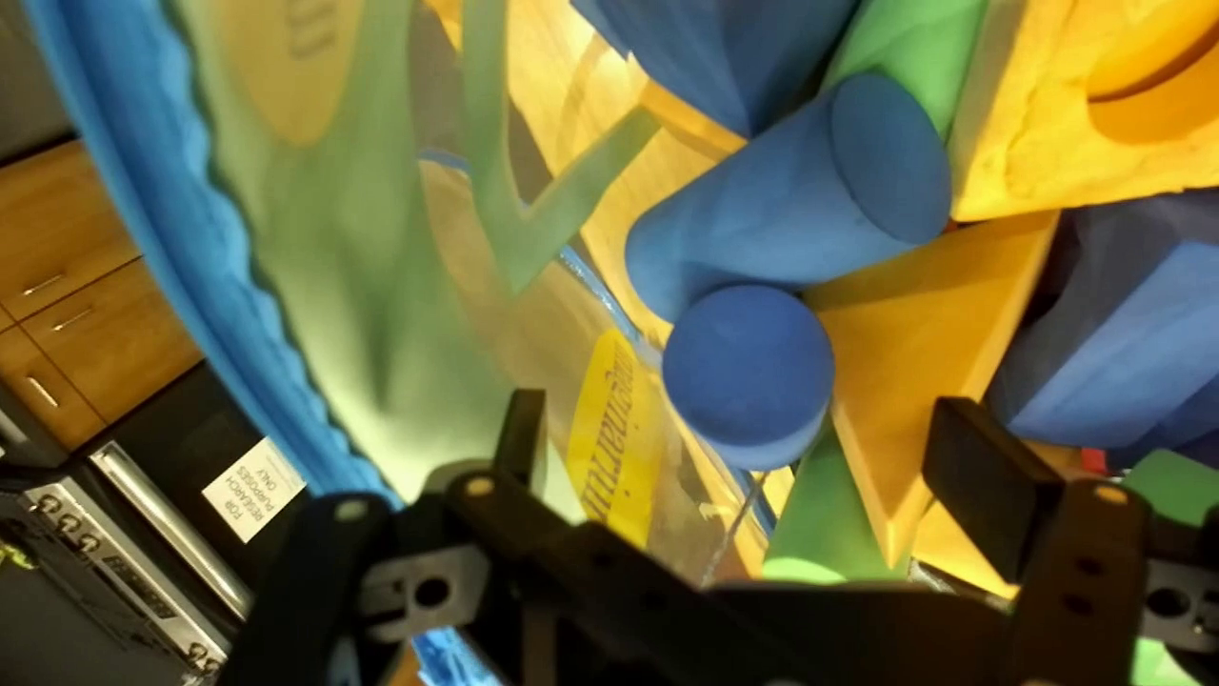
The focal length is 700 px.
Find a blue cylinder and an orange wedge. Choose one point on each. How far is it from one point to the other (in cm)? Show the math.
Blue cylinder: pixel (747, 368), depth ≈ 17.2 cm
Orange wedge: pixel (924, 343), depth ≈ 18.5 cm
Gap across the image ≈ 5.0 cm
Depth gap = 18.5 − 17.2 = 1.3 cm
Straight-line distance = √(gap across the image² + depth gap²) = √(5.0² + 1.3²) = 5.2 cm
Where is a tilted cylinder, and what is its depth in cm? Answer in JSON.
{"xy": [780, 201], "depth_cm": 15.4}
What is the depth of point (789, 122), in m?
0.152
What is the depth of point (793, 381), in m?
0.168
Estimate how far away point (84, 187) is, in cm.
196.6
